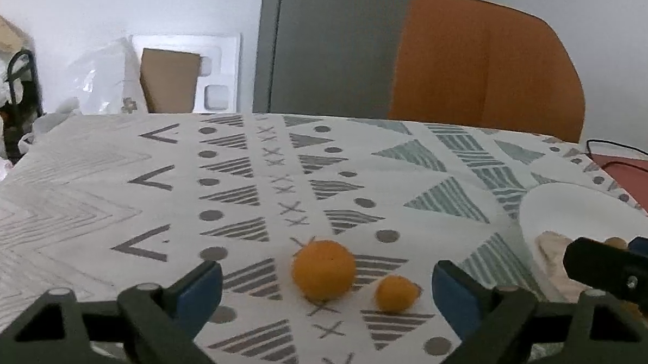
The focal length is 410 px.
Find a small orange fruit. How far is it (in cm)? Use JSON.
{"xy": [394, 293], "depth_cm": 23.4}
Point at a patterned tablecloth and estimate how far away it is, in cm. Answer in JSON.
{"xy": [116, 189], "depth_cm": 30.0}
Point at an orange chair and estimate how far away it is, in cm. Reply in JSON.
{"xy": [486, 64], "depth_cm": 75.3}
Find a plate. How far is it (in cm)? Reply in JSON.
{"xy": [578, 211], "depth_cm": 32.9}
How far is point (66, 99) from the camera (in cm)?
134.9
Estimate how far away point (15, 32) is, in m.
1.24
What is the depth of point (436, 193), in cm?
35.7
